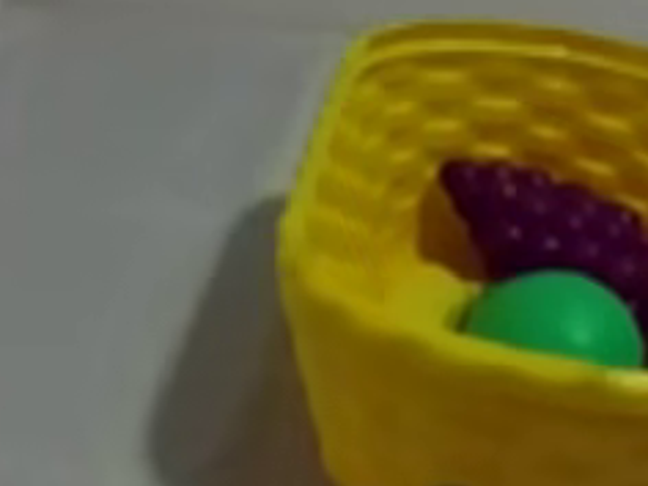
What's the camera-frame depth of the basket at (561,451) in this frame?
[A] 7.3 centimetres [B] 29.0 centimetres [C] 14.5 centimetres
B
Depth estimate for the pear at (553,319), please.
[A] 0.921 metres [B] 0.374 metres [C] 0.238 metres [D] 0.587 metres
B
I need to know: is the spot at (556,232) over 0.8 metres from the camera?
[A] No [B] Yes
A
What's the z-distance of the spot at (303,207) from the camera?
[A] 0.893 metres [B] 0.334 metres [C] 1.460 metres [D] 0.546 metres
B
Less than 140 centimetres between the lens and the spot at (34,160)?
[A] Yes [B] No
A
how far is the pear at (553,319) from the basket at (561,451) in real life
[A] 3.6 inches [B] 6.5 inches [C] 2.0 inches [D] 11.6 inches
A
